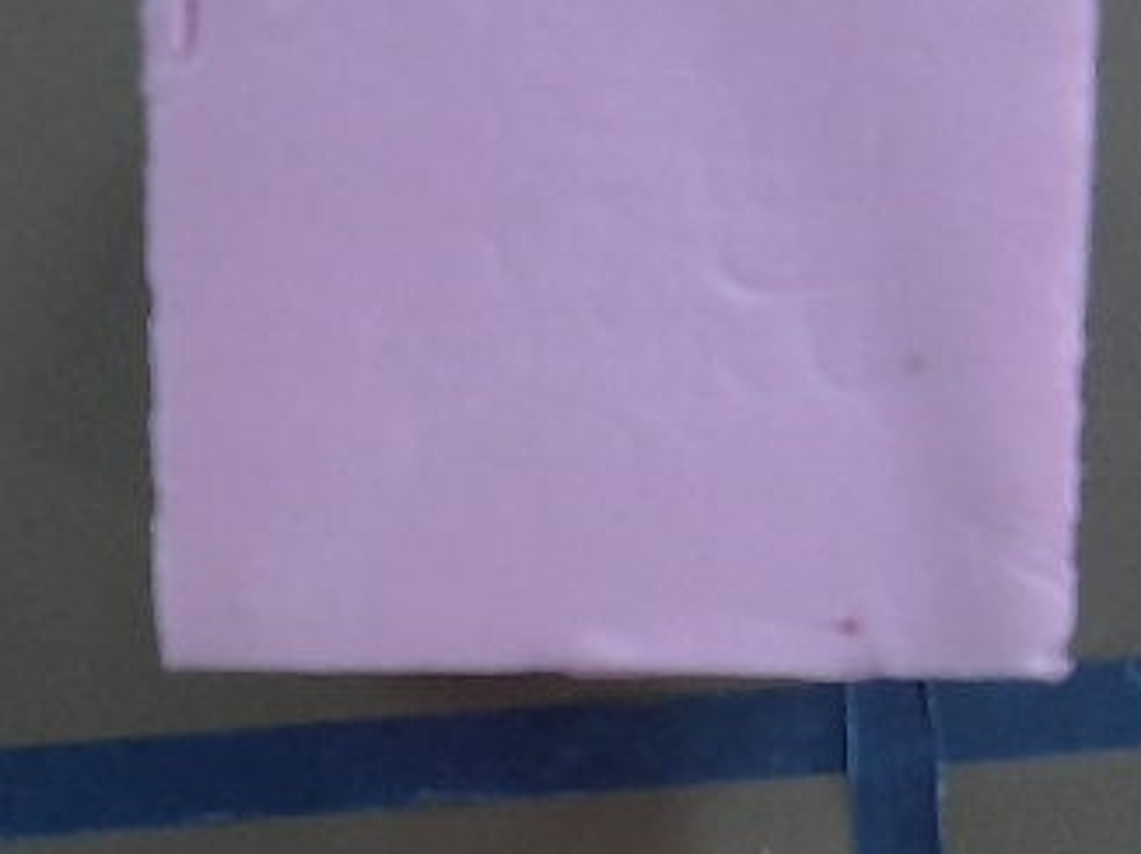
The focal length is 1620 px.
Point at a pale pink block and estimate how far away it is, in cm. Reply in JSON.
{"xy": [621, 127], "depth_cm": 10.5}
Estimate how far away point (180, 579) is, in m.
0.108
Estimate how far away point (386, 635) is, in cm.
10.9
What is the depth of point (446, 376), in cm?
10.7
